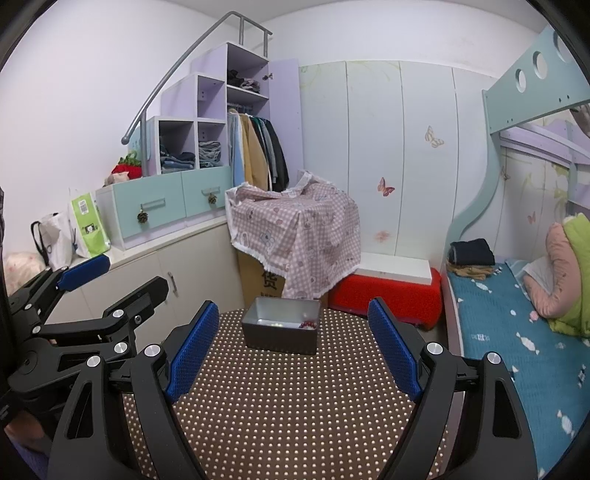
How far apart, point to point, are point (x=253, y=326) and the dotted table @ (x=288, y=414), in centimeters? ~17.3 centimeters
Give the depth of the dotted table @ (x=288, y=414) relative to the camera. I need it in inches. ~10.9 inches
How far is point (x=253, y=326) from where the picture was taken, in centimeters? ~39.7 centimeters
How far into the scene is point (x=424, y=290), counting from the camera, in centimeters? ~120.8 centimeters
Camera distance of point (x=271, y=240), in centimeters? ~109.8 centimeters
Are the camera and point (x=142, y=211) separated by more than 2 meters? no
